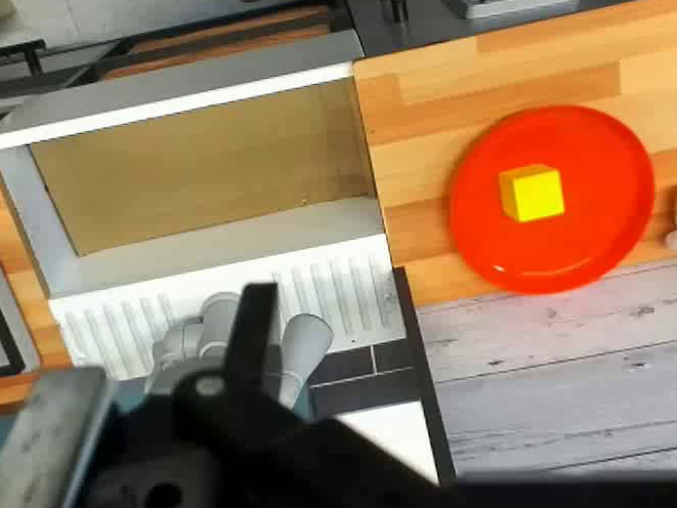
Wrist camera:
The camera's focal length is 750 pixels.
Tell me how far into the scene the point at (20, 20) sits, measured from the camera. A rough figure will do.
1.20 m
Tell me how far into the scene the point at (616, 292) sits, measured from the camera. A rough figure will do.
0.72 m
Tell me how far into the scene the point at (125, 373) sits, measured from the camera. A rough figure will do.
0.78 m
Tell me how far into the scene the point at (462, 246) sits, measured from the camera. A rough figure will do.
0.70 m
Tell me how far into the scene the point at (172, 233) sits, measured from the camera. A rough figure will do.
0.79 m
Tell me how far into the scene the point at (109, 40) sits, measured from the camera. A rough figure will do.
1.21 m
